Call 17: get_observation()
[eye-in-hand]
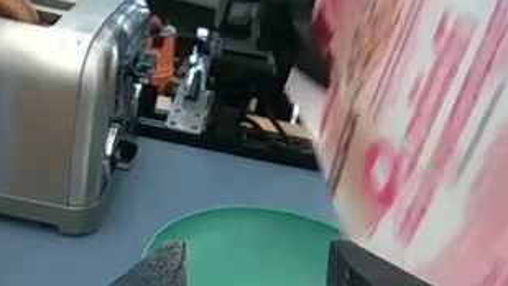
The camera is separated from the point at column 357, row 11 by 35 cm.
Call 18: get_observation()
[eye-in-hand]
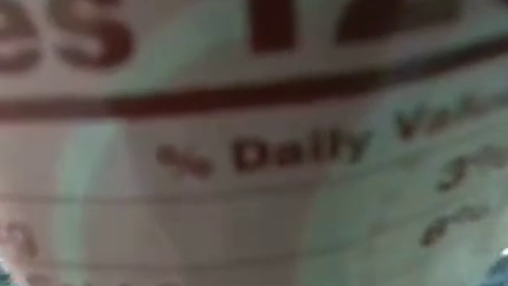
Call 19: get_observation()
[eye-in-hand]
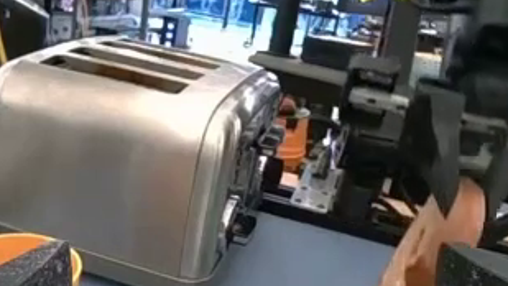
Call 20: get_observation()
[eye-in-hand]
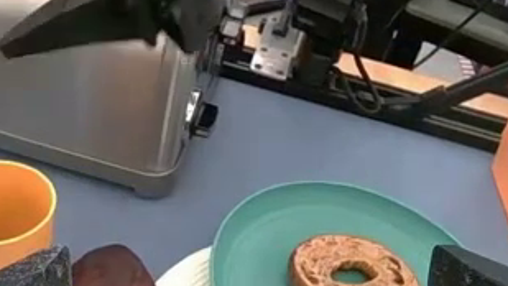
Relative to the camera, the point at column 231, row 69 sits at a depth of 74 cm.
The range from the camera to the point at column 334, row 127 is 71 cm.
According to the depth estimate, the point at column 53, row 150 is 50 cm from the camera.
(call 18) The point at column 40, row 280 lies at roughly 6 cm from the camera.
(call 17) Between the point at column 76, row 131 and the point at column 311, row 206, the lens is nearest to the point at column 76, row 131.
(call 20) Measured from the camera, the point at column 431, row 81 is 87 cm away.
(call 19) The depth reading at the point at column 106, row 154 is 45 cm.
